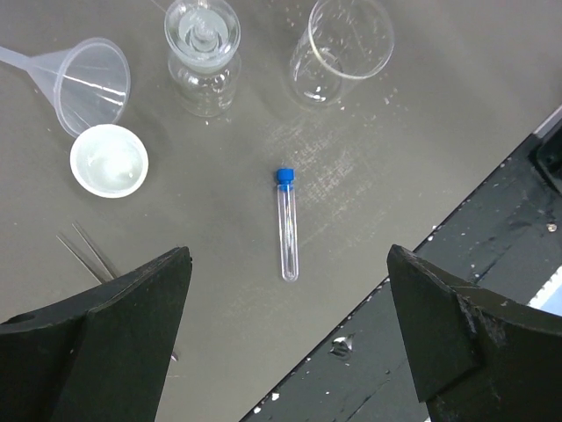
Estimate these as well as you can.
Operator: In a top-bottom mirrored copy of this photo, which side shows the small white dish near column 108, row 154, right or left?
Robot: left
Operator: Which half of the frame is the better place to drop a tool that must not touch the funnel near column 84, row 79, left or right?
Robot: right
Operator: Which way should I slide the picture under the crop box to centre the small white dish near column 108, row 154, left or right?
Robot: right
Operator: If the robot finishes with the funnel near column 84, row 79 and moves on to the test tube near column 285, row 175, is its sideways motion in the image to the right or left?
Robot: right
